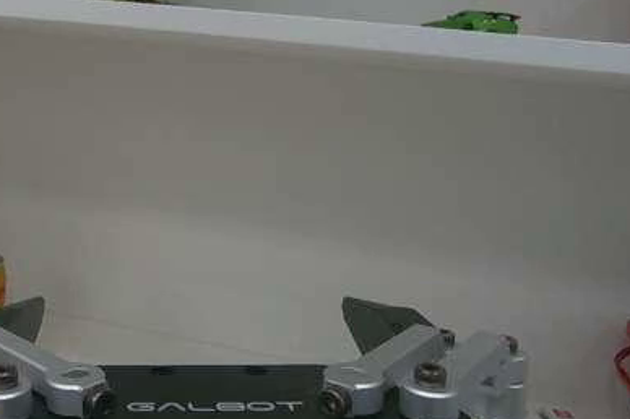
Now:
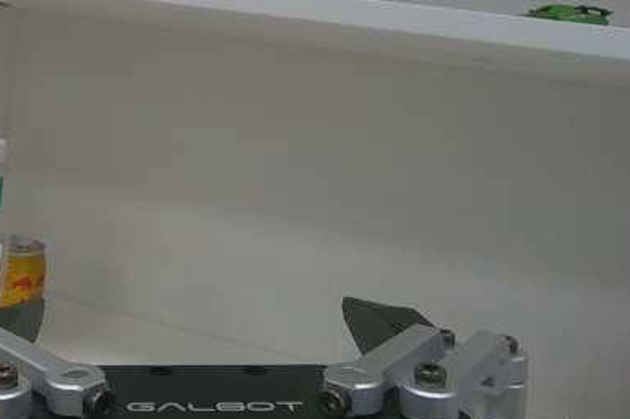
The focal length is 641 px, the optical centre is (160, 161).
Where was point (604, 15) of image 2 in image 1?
[514, 20]
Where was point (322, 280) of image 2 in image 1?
[275, 278]
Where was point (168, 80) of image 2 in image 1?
[118, 91]
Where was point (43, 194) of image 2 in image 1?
[3, 206]
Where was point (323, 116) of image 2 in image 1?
[269, 120]
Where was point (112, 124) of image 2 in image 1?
[67, 135]
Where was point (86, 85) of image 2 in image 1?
[40, 98]
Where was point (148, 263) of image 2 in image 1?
[109, 270]
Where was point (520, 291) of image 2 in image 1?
[462, 280]
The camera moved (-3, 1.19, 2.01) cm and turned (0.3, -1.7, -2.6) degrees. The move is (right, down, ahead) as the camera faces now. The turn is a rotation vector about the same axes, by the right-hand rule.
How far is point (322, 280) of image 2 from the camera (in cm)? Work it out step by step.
Match in image 1: (275, 278)
Lens distortion: small
Corrected for the turn = (275, 278) rotated by (-0.3, 1.7, 2.6) degrees = (289, 288)
Shift in x = 289 − 322 = -33 px
Pixels from centre = 289 − 160 = 129 px
Depth = (focal length × move right − pixels from centre × move ahead) ÷ shift = (641 × (-3) − 129 × 2.01) ÷ (-33) = (-1923 − 259.29) ÷ (-33) = -2182.29 ÷ (-33) = 66.1 cm
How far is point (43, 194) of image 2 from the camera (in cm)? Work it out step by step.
Match in image 1: (3, 206)
Lens distortion: small
Corrected for the turn = (3, 206) rotated by (-0.3, 1.7, 2.6) degrees = (21, 202)
Shift in x = 21 − 43 = -22 px
Pixels from centre = 21 − 160 = -139 px
Depth = (focal length × move right − pixels from centre × move ahead) ÷ shift = (641 × (-3) − (-139) × 2.01) ÷ (-22) = (-1923 − (-279.39)) ÷ (-22) = -1643.61 ÷ (-22) = 74.7 cm
